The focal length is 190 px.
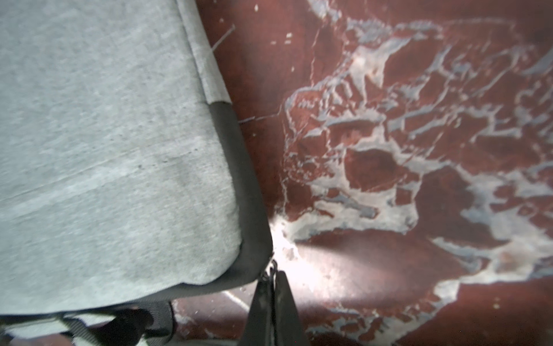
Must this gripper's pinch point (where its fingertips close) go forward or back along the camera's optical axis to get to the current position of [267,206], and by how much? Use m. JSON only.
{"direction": "forward", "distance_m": 0.019}

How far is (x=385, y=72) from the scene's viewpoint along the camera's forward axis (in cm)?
8.7

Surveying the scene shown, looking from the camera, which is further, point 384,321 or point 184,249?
point 384,321

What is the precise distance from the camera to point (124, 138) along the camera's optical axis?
0.087 meters

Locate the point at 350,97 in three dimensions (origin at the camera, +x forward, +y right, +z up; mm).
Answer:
(93, 38, 32)

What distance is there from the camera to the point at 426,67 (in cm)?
8.2

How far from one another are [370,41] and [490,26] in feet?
0.138

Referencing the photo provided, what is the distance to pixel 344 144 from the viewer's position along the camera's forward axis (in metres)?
0.097

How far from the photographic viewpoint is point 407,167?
9.0 cm

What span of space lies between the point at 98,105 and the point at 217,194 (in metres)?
0.068

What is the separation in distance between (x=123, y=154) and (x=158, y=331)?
0.146 metres

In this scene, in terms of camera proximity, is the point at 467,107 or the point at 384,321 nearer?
the point at 467,107

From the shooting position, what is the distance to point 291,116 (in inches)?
3.99

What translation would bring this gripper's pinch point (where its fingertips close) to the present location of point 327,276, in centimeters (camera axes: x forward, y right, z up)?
(1.5, 3.1, -0.5)

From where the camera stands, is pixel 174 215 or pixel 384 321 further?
pixel 384 321

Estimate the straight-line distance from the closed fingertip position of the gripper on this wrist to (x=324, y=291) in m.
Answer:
0.038

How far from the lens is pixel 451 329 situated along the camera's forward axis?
9.6cm

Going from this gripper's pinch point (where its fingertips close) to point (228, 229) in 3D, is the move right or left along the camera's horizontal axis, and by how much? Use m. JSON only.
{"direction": "left", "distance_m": 0.019}

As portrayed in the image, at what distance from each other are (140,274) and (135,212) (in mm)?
26

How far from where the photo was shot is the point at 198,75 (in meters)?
0.085

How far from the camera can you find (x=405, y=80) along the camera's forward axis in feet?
0.280

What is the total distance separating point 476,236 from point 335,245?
6.1 centimetres

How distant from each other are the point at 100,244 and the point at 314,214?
104 mm

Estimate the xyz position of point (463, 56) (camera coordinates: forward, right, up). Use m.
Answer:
(0.078, 0.078, 0.043)

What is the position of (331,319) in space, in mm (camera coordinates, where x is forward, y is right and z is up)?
(114, 35, -82)
